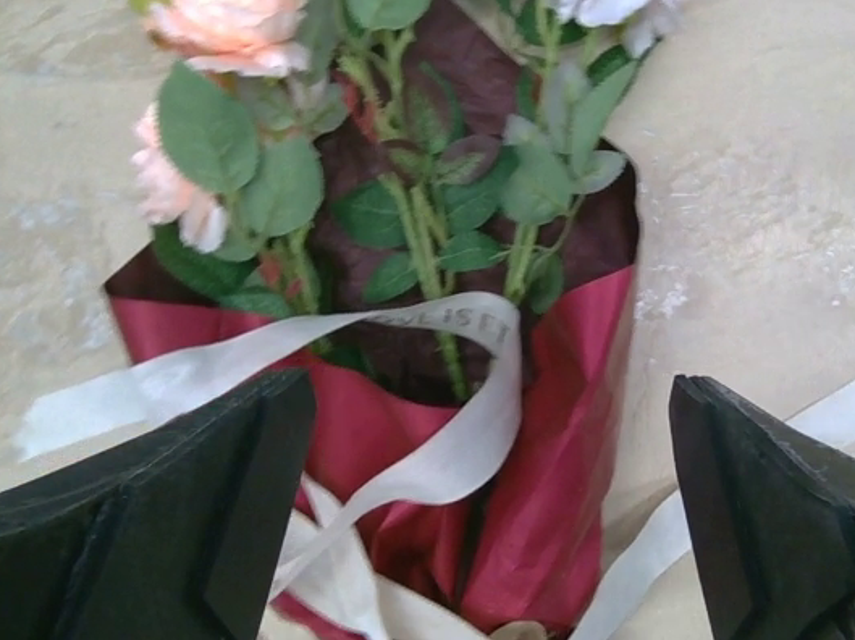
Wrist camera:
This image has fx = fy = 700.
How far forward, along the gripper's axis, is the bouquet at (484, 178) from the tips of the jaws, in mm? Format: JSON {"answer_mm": 156}
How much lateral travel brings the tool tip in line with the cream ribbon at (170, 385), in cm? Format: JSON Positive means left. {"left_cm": 12.6}
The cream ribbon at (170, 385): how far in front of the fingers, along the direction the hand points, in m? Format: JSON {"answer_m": 0.061}
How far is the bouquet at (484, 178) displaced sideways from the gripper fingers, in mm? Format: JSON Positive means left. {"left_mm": 11}
